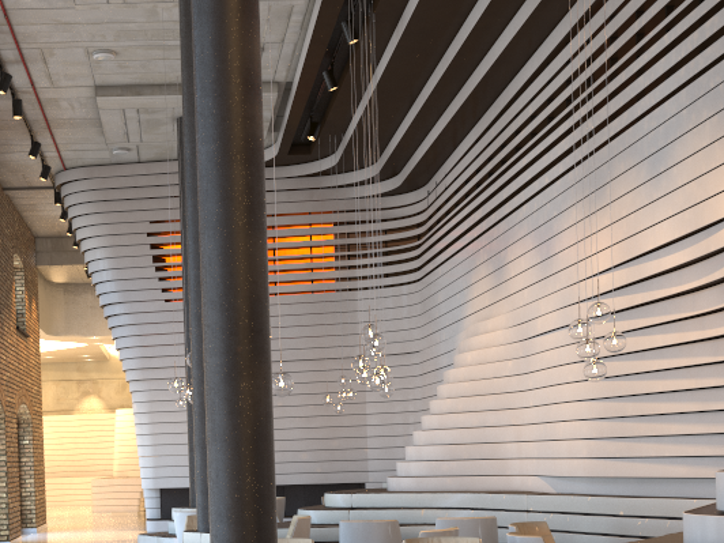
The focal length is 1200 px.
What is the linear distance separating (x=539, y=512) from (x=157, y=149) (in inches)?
369

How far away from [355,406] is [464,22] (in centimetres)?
753

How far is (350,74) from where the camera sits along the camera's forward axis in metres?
15.1

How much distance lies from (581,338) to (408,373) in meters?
9.45

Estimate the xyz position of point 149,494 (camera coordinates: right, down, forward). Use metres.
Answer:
(-3.57, 3.72, 19.79)

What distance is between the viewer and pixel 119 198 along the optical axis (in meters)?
19.4

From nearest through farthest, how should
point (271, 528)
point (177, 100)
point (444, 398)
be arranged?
1. point (271, 528)
2. point (444, 398)
3. point (177, 100)

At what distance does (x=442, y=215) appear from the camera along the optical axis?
17.6m

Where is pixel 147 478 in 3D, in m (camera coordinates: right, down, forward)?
(-3.50, 3.36, 19.32)

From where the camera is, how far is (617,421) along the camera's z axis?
10976 millimetres

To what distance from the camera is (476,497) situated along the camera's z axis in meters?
12.9

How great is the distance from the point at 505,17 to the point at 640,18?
2.41m

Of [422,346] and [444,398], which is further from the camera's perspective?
[422,346]

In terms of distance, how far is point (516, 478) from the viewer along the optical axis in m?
13.0

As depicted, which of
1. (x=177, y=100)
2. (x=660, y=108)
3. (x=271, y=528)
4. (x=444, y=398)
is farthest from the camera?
(x=177, y=100)

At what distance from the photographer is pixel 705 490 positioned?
33.4 ft

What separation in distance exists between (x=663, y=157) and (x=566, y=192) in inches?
87.7

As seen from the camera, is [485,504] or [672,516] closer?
[672,516]

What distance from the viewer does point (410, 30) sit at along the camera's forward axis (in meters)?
13.3

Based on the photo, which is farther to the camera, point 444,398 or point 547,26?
point 444,398

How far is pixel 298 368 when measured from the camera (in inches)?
753

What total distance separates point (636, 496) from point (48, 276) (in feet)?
72.8

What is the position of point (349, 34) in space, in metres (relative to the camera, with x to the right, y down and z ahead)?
(-0.17, -2.46, 13.34)
